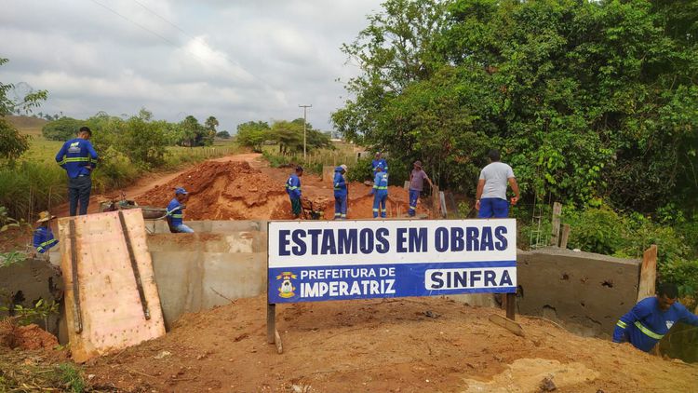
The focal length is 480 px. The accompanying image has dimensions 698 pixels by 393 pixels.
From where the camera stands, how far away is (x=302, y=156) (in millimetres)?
35156

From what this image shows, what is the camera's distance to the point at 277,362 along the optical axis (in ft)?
14.9

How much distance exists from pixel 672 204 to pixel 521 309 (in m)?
9.49

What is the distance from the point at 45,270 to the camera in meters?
5.95

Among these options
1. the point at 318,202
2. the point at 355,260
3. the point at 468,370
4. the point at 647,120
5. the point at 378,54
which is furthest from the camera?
the point at 378,54

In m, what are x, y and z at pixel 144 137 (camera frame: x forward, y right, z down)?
(23.80, -10.20, -2.95)

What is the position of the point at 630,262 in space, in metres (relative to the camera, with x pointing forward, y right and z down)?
(6.80, 4.02, 0.94)

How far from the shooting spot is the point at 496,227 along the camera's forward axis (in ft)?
18.1

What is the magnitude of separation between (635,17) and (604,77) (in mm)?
1786

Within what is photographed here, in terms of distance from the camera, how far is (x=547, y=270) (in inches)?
284

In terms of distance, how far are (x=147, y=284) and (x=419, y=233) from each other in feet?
12.2

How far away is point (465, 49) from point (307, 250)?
15.5 meters

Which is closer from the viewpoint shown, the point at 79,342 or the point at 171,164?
the point at 79,342

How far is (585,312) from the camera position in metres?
7.01

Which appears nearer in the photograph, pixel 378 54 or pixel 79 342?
pixel 79 342

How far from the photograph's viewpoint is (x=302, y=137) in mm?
42750

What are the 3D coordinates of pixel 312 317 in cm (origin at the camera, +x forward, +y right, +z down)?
(573, -44, 145)

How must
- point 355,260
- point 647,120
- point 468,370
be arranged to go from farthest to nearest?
point 647,120, point 355,260, point 468,370

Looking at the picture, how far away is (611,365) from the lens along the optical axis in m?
4.60

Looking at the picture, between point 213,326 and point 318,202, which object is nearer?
point 213,326

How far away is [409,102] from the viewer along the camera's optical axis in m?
17.1

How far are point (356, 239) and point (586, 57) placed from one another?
42.0 feet

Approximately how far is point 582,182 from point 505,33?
572cm
